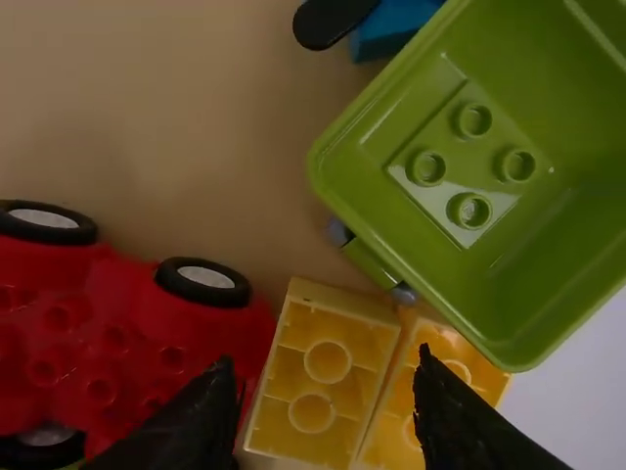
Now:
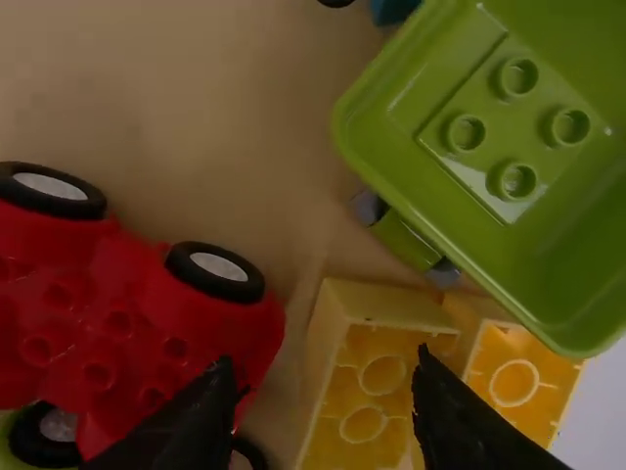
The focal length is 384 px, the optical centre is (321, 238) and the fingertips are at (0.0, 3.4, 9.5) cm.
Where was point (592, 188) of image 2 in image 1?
[537, 220]
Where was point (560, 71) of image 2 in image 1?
[513, 117]
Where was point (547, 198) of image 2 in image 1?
[498, 227]
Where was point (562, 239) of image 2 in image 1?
[511, 264]
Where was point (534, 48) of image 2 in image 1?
[490, 94]
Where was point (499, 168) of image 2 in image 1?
[458, 200]
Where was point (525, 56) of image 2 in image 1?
[481, 102]
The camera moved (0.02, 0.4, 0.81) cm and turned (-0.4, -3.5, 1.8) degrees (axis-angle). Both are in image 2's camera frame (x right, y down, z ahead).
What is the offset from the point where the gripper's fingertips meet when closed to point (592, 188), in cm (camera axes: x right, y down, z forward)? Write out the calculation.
Same point in image 1: (537, 220)
Lens distortion: small
Without the rotation = (537, 220) rotated by (0.4, 3.5, -1.8) degrees = (568, 209)
Disparity in x = 568 - 592 = -24 px
Pixels from centre = 568 - 321 = 247 px
Depth = (focal length * move right - pixels from centre * move ahead) / disparity = (384 * 0.02 - 247 * 0.81) / (-24) = (7.68 - 200.07) / (-24) = -192.39 / (-24) = 8.0 cm
Right of the camera = (x - centre x) * depth / focal length = (592 - 321) * 8.0 / 384 = 5.6 cm
Down from the camera = (y - centre y) * depth / focal length = (188 - 238) * 8.0 / 384 = -1.0 cm
Offset = (right, down, depth) - fingertips = (5.6, -1.0, 8.0) - (0.0, 3.4, 9.5) = (5.6, -4.4, -1.5) cm
Between the fingers? no
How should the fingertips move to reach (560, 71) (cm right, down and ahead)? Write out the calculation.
Same point in image 1: (513, 117)
Lens distortion: small
Without the rotation = (513, 117) rotated by (0.4, 3.5, -1.8) degrees = (540, 103)
Disparity in y = 103 - 71 = 32 px
Pixels from centre = 103 - 238 = -135 px
Depth = (focal length * move down - pixels from centre * move ahead) / disparity = (384 * 0.4 - (-135) * 0.81) / 32 = (153.6 - (-109.35)) / 32 = 262.95 / 32 = 8.2 cm
Right of the camera = (x - centre x) * depth / focal length = (560 - 321) * 8.2 / 384 = 5.1 cm
Down from the camera = (y - centre y) * depth / focal length = (71 - 238) * 8.2 / 384 = -3.6 cm
Offset = (right, down, depth) - fingertips = (5.1, -3.6, 8.2) - (0.0, 3.4, 9.5) = (5.1, -7.0, -1.3) cm
Between the fingers? no
